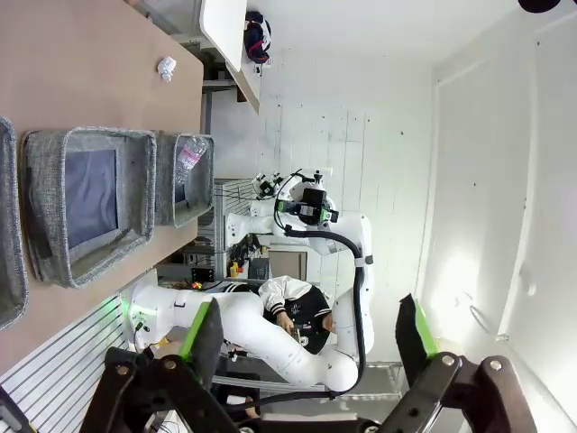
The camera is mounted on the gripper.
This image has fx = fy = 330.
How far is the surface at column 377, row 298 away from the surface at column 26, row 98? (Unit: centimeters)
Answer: 370.3
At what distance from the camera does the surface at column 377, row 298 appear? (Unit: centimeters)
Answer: 360.2
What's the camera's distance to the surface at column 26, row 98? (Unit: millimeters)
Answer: 320
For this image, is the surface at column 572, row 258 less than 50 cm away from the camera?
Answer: No
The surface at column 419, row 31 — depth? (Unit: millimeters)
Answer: 2360
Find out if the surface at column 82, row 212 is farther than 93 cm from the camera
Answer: No
